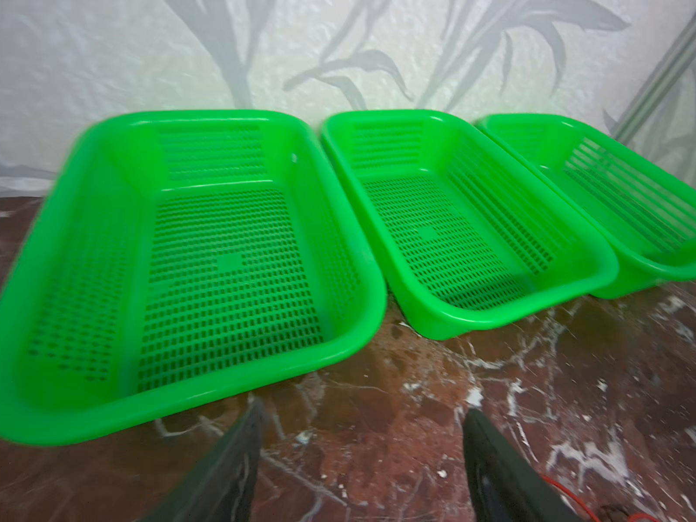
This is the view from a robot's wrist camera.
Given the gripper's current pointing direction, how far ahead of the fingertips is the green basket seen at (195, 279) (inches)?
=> 9.2 in.
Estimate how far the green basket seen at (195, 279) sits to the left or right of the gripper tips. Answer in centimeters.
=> Left by 18.7 cm.
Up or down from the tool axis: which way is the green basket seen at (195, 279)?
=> Down.
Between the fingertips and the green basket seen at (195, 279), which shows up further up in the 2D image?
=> The green basket seen at (195, 279).
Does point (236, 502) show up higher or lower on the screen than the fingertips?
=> Lower.
